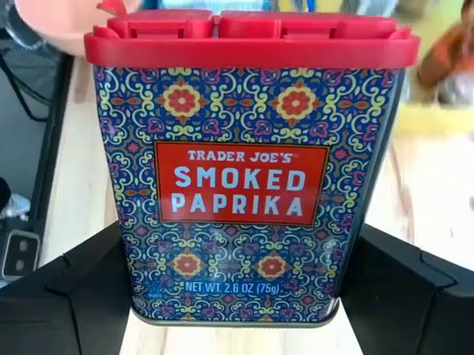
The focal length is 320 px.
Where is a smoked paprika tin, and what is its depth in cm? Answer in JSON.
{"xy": [247, 97], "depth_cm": 6.1}
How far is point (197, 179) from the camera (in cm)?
7.1
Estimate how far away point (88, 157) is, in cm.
36.6
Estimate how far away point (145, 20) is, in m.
0.06
